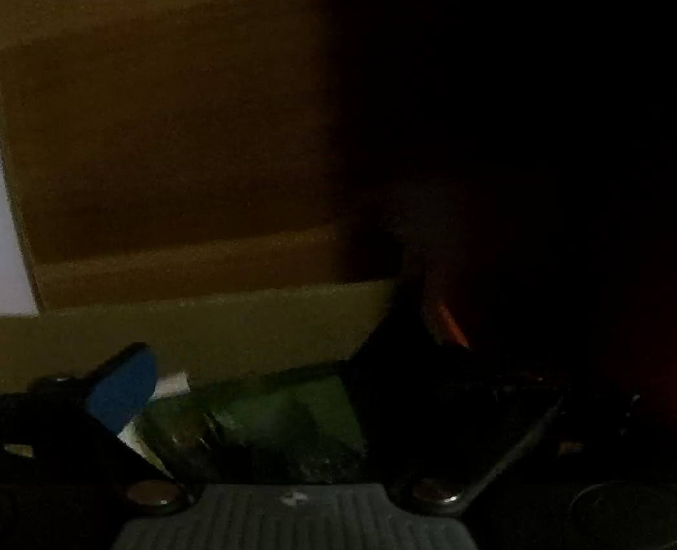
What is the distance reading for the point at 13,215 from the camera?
9.58 inches

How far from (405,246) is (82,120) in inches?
7.73

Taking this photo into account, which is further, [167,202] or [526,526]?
[167,202]

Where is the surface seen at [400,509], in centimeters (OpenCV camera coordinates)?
(0.8, 3.0, 5.6)

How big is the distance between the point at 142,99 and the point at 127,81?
13 millimetres

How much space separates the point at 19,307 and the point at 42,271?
34mm

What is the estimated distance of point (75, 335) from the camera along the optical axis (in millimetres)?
254

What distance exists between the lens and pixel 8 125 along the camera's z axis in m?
0.224

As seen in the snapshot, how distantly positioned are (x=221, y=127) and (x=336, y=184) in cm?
6.9

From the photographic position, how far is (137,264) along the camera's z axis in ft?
0.855

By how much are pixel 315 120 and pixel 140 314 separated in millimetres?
143

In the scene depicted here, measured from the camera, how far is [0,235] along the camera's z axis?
0.246 m

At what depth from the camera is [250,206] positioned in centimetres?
25.9

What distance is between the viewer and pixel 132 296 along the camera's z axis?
0.268m

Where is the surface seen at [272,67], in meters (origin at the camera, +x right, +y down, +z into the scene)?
(-0.034, -0.108, 0.235)

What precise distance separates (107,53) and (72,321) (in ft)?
0.504

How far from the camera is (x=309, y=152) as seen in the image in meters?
0.253

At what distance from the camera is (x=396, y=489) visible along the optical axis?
0.061 metres

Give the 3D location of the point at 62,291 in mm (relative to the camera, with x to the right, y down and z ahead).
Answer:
(-167, 13, 263)

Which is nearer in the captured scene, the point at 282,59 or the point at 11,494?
the point at 11,494

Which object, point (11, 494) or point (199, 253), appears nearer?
point (11, 494)
